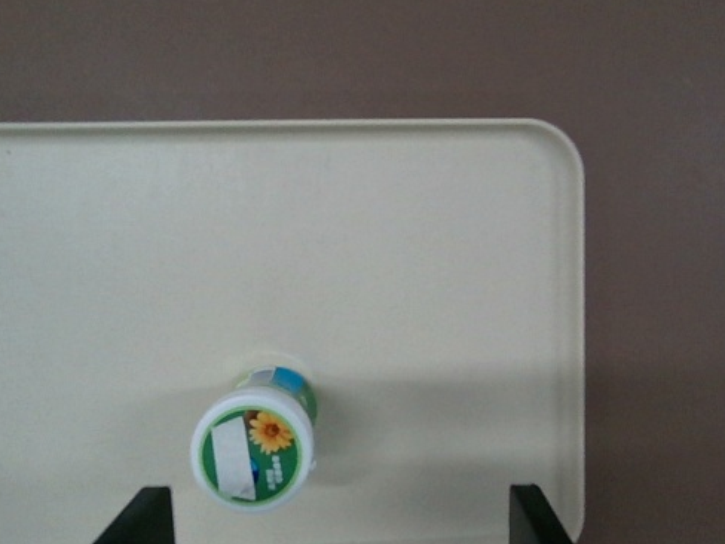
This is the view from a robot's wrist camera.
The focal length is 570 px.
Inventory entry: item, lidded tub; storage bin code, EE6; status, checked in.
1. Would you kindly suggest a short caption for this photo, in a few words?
Small container on a pale tray
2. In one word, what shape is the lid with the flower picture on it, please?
Round
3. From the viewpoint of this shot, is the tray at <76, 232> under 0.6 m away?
yes
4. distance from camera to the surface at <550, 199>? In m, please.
0.340 m
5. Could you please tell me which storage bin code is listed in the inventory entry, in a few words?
Bin code EE6
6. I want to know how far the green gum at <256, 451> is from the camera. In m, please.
0.256 m
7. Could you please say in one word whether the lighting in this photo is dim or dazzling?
Dim
